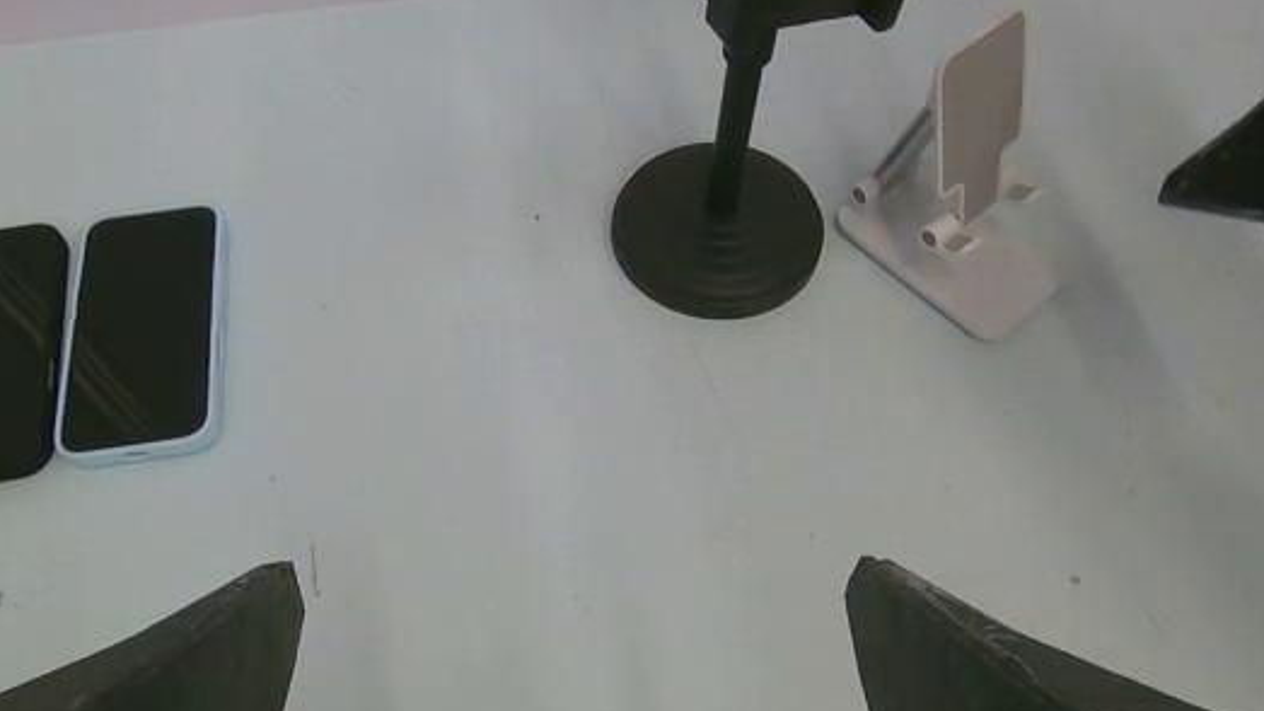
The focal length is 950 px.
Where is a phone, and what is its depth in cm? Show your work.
Pixel: (146, 298)
Endpoints: (66, 334), (221, 339)
Size in the image = sqrt((221 - 66)^2 + (339 - 334)^2) = 155 px
True size ≈ 7.9 cm
Distance = focal length * true size / size in the image = 950 * 7.9 / 155 = 48.4 cm
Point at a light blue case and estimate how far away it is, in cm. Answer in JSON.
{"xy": [187, 443], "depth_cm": 44.1}
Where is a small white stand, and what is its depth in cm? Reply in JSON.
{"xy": [934, 235], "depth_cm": 49.7}
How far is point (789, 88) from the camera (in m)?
0.563
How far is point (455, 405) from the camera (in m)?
0.458
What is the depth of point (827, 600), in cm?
41.2
